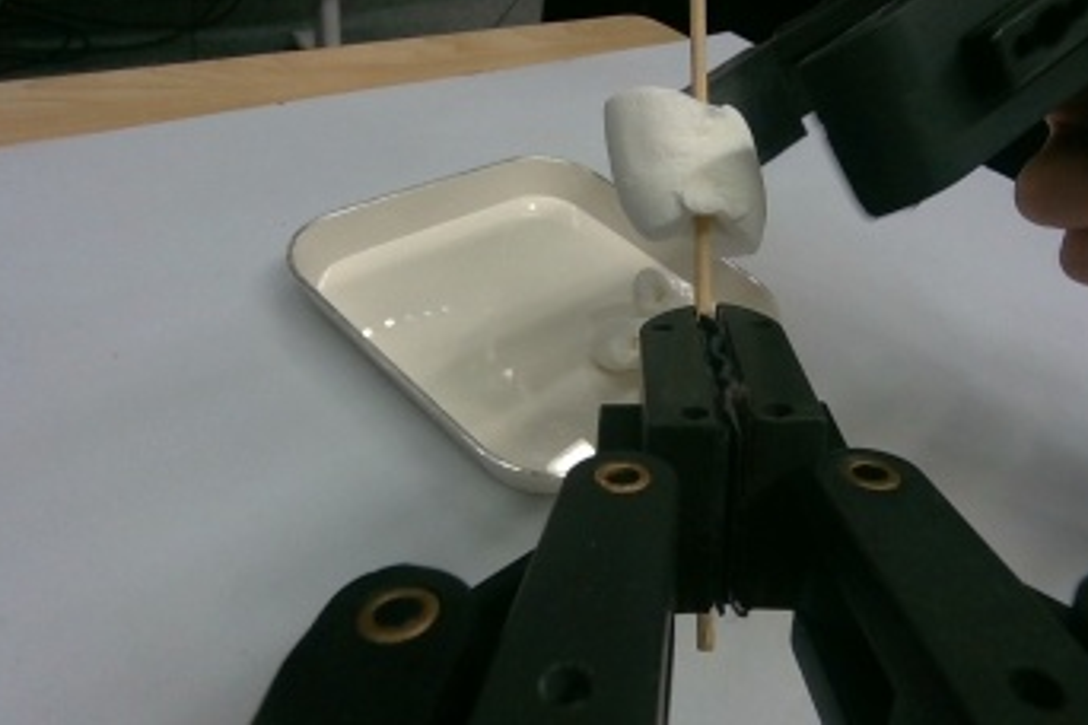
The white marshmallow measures 0.03 m across.
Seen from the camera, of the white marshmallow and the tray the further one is the tray.
